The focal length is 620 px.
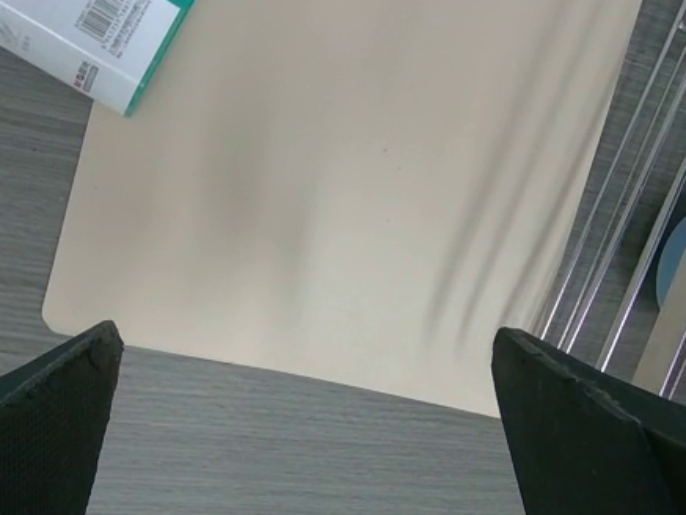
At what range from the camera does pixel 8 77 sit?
24.0 cm

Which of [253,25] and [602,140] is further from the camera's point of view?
[602,140]

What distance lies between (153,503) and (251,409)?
2.50 inches

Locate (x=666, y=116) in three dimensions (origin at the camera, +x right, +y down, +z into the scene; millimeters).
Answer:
(180, -78, 346)

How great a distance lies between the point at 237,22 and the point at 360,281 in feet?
0.421

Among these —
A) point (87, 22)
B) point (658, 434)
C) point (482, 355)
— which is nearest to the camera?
point (658, 434)

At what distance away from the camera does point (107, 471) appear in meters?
0.277

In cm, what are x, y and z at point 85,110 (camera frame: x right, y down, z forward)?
(-10.6, -6.1, 25.1)

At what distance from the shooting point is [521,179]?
308 millimetres

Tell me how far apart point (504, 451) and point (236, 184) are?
0.694ft

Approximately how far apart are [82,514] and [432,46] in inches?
9.54

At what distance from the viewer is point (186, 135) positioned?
26.3 centimetres

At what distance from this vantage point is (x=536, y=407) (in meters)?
0.122

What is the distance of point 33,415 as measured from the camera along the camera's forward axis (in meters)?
0.100

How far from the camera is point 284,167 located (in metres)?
0.278

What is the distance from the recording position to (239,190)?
0.897 feet

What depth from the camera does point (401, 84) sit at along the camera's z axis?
287 mm

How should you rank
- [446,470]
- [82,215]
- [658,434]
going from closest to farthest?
[658,434] → [82,215] → [446,470]

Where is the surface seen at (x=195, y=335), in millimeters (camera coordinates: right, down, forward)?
(-67, 35, 278)

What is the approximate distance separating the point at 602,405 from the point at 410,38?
22.6cm

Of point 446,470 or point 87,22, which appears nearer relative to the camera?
point 87,22

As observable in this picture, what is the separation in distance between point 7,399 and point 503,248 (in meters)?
0.256

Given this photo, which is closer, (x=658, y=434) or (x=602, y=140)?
(x=658, y=434)
